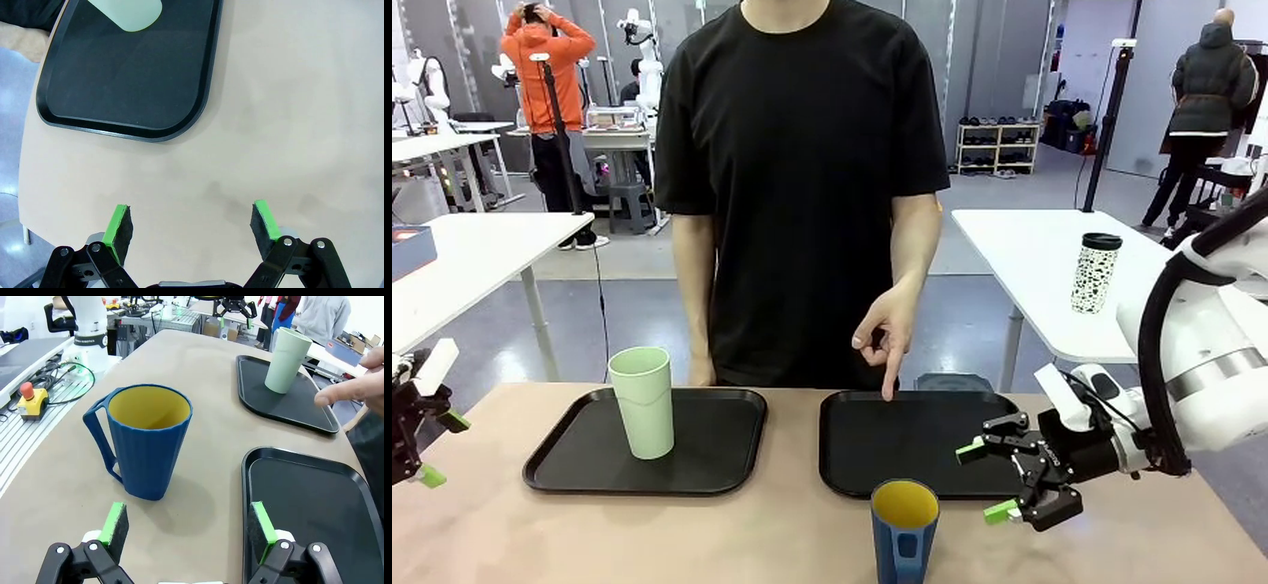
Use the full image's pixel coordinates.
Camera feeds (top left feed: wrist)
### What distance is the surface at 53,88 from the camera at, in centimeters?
27.3 cm.

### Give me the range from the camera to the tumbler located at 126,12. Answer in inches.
8.1 in.

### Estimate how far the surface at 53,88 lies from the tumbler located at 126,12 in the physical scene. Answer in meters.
0.164 m.

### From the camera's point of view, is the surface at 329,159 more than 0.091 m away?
Yes.

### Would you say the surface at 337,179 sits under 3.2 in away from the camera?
No.

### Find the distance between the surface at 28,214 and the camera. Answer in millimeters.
281 mm.

